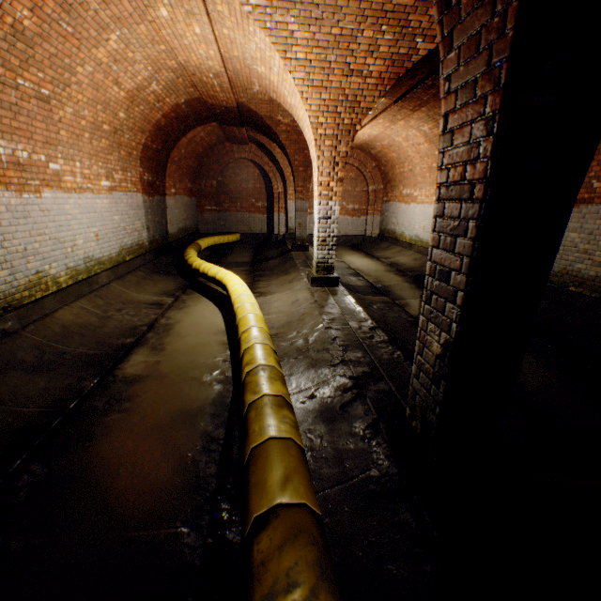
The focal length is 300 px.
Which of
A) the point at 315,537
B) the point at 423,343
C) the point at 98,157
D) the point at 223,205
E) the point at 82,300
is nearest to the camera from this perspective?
the point at 315,537

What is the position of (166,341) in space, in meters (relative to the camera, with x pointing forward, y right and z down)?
(4.97, -2.21, 0.68)

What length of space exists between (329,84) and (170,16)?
98.4 inches

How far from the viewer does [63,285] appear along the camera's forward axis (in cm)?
524

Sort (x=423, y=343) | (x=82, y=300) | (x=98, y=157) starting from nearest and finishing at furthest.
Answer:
1. (x=423, y=343)
2. (x=82, y=300)
3. (x=98, y=157)

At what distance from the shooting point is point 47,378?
3566 millimetres

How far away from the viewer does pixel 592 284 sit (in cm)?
564

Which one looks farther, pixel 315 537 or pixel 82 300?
pixel 82 300

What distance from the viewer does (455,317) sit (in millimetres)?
1673

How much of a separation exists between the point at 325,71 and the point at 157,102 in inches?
184

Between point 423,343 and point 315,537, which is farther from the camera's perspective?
point 423,343

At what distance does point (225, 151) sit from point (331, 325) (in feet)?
42.5

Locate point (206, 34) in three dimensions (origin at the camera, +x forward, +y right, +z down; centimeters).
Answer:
(478, -150, -423)

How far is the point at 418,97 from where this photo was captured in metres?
7.28

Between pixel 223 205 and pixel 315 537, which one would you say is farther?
pixel 223 205

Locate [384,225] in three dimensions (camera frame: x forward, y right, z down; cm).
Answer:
(1562, 437, -388)

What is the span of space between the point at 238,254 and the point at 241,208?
395 centimetres

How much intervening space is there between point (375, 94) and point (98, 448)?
634 centimetres

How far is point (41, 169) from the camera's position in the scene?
4.69 meters

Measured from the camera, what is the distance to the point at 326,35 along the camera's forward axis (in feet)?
14.3

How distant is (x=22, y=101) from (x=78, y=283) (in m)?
2.80

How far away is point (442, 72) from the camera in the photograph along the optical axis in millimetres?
1660

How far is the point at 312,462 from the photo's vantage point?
246cm
